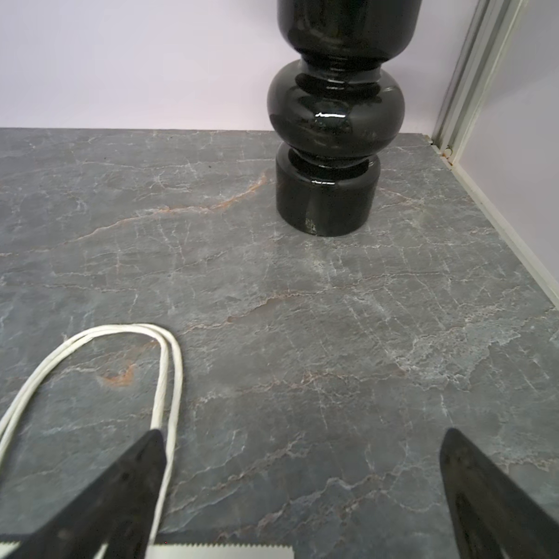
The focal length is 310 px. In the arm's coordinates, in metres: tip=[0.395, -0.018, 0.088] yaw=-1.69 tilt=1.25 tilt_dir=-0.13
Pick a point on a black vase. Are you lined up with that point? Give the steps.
Black vase: pixel (333, 98)
Where the gripper would land if lowered vertically: (295, 508)
Gap right in the picture ≈ 0.017 m
Gap up in the picture ≈ 0.185 m
Picture right, in the arm's axes = (cos(yaw), sin(yaw)) = (cos(-1.69), sin(-1.69)) = (-0.119, -0.993)
Picture up, in the arm's axes = (-sin(yaw), cos(yaw)) = (0.993, -0.119)
Move = gap right * picture right + gap up * picture up = 0.017 * (-0.119, -0.993) + 0.185 * (0.993, -0.119) = (0.182, -0.039) m
Goal = tip + move = (0.395, -0.018) + (0.182, -0.039) = (0.577, -0.057) m
Length of the move = sqrt(0.182^2 + (-0.039)^2) = 0.186 m
Lined up (within 0.02 m)? 0.186 >= 0.02, so no
